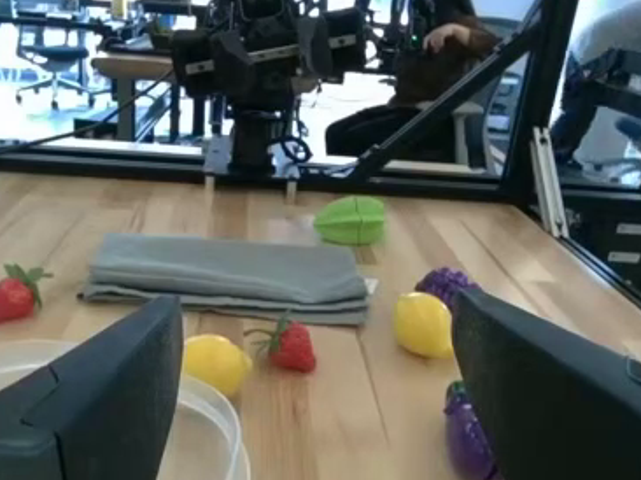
<question>Turn this picture upside down. Is the red strawberry near x=14, y=300 then on the left or right of the purple toy eggplant near x=470, y=449?</question>
<answer>Right</answer>
<question>A hand reaching in from which edge of the photo is more likely to knock the yellow toy lemon near x=422, y=317, left or right?</question>
<answer>Right</answer>
<question>Which direction, right or left, do you sweep the red strawberry near x=14, y=300 to get it farther from the gripper, as the camera sees it?</question>
<answer>Left</answer>
